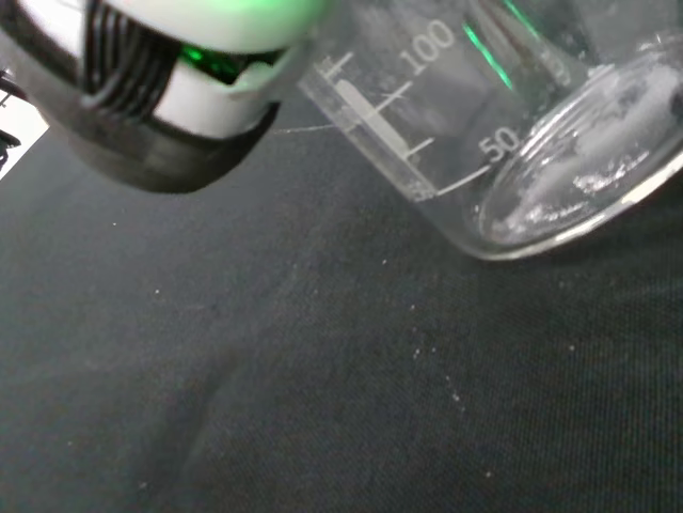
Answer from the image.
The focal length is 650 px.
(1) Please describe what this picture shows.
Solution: The picture shows a clear, graduated glass container with white material at its bottom, positioned over a dark cloth beside a white and black device that glows green.
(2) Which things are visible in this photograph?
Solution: A transparent container with measurement markings, some white material inside it, a dark cloth, and part of a white and black device with a green light are visible.
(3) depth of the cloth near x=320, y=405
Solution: Roughly 13.5 cm
